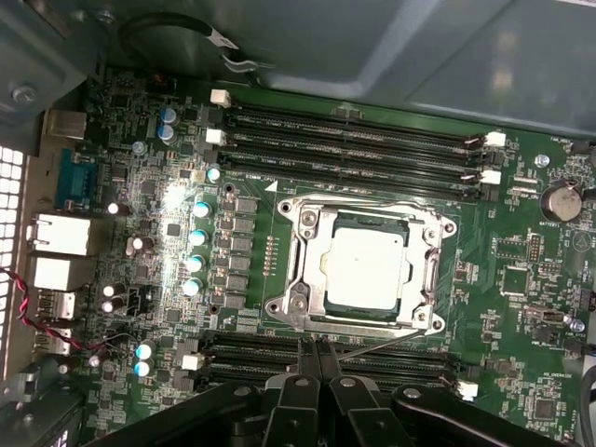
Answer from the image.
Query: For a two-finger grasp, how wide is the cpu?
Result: Something like 1.7 inches.
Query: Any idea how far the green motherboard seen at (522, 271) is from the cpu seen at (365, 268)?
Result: The distance is about 3.9 inches.
